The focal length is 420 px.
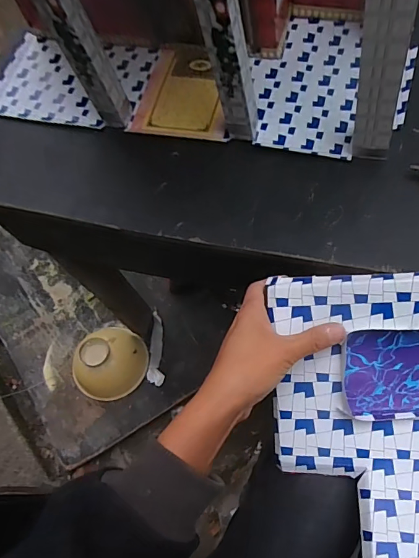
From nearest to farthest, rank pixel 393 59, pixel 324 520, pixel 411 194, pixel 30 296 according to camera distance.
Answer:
pixel 324 520 < pixel 393 59 < pixel 411 194 < pixel 30 296

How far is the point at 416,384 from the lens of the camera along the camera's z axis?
33.3cm

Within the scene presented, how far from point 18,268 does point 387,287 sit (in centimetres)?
107.1

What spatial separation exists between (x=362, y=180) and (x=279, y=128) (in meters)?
0.125

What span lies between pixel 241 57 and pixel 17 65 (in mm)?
375

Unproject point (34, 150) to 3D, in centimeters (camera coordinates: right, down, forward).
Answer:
(-21.3, -14.6, 61.4)

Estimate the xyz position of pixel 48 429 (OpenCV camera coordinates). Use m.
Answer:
(-0.366, 0.357, 0.964)

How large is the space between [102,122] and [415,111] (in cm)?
38.8

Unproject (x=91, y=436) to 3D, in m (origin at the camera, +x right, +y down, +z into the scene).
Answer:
(-0.265, 0.364, 0.930)

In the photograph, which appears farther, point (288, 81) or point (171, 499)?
point (288, 81)

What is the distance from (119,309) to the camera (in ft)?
3.013

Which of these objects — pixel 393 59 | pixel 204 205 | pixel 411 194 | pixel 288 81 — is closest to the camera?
pixel 393 59

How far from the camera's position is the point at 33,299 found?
113.8 centimetres

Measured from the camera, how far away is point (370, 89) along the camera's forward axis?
1.449ft

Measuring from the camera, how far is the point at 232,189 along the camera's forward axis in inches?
20.76

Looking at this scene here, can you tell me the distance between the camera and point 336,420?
0.344 metres

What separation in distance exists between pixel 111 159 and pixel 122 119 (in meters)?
0.053

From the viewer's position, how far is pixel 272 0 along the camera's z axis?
559mm

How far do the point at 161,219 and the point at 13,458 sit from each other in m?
0.671

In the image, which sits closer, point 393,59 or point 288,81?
point 393,59

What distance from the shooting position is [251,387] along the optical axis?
30.6 cm

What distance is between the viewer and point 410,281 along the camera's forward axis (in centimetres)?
33.0
